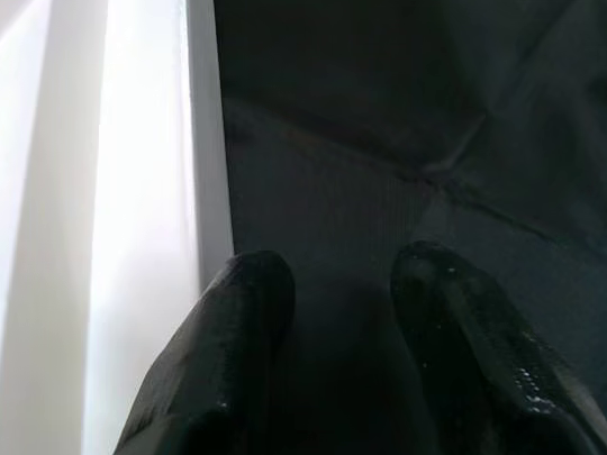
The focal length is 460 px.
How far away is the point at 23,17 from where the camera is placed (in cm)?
20.1

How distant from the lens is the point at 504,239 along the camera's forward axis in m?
0.134

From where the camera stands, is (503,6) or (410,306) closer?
(410,306)

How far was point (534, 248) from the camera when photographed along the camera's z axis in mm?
132

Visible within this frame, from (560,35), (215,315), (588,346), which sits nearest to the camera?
(215,315)

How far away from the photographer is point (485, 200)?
141 mm

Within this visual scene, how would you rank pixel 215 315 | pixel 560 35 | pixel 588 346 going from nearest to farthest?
pixel 215 315 < pixel 588 346 < pixel 560 35

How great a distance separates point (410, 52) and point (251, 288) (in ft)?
0.426

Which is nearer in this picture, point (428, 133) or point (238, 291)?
point (238, 291)

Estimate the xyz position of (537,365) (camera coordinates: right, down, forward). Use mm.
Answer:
(30, 18, 59)

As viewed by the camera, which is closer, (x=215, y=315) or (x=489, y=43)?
(x=215, y=315)

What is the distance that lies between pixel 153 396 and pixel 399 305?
55 millimetres

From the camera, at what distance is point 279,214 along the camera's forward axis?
0.140 metres

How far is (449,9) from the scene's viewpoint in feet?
0.585

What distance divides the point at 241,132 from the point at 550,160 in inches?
3.95

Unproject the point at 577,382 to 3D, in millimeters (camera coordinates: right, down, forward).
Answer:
(36, 20, 59)

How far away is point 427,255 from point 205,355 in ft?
0.154

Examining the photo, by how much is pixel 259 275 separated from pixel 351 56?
11.8 cm

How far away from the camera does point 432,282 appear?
0.261 feet

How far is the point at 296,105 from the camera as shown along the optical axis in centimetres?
16.2

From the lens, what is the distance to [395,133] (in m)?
0.155

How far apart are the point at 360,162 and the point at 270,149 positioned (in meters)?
0.030

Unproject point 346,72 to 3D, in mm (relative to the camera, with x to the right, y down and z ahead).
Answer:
(16, -57, 169)
